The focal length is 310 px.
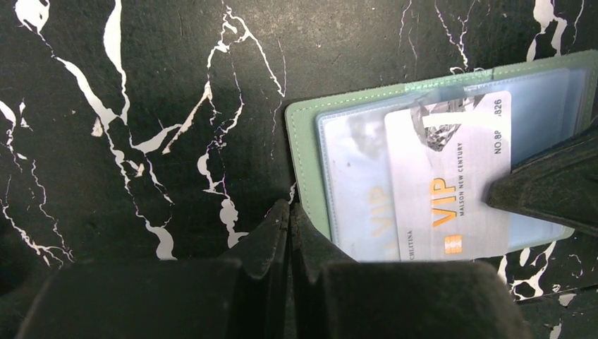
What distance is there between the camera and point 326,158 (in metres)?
0.143

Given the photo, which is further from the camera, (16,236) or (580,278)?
(580,278)

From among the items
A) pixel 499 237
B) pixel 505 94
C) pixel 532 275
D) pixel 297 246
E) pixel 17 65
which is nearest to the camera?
pixel 297 246

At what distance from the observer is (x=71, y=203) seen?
13.2cm

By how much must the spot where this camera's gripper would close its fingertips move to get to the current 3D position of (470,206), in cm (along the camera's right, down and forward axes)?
(9.3, 0.0, 0.6)

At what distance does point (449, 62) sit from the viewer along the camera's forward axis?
0.145m

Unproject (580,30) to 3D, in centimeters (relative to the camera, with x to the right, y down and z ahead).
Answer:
(14.4, -7.2, 15.2)

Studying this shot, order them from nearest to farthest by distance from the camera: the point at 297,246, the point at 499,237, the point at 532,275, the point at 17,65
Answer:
the point at 297,246
the point at 17,65
the point at 499,237
the point at 532,275

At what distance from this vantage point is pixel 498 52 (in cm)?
14.8

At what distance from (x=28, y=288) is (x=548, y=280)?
298 mm

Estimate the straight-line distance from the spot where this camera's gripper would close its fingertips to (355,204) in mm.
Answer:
33

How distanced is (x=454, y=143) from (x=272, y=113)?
0.088 m

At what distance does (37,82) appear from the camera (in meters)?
0.117

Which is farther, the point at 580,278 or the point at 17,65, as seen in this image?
the point at 580,278

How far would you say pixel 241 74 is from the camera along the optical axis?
0.426ft

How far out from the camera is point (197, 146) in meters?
0.135

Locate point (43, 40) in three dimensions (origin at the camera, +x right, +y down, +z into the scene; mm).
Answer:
(-95, -50, 114)

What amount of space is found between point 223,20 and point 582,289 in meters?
0.283

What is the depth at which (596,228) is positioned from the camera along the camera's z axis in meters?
0.125

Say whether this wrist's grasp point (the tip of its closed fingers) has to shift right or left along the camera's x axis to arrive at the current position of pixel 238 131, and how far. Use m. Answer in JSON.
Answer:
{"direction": "left", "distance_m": 0.022}

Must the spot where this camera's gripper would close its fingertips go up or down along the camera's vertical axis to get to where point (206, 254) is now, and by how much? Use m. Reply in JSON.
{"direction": "down", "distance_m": 0.023}

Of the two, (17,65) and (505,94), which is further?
(505,94)

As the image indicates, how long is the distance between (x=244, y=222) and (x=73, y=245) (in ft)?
0.254

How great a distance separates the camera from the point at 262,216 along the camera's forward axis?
15.0cm

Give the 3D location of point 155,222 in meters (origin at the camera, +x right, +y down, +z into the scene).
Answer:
(-0.064, 0.023, 0.141)

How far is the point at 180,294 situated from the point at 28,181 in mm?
138

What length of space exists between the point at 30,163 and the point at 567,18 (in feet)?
0.840
